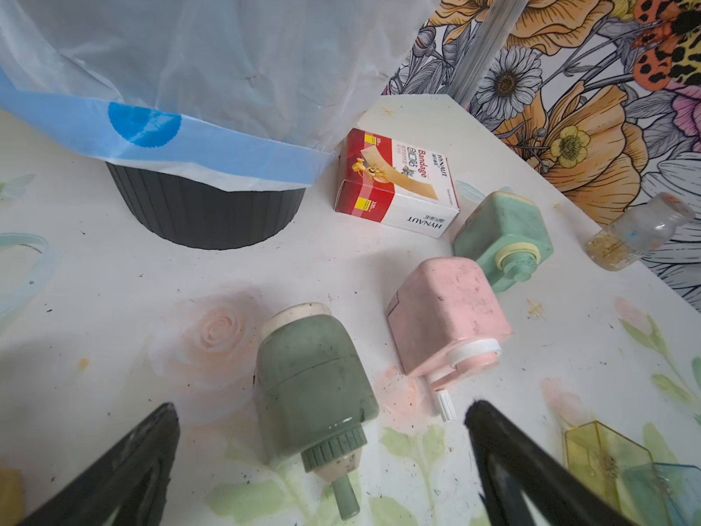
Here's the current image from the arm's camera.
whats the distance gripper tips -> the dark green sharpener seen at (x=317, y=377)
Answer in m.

0.054m

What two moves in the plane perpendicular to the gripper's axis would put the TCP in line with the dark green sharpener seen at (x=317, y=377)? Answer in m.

left 0.005m, down 0.031m

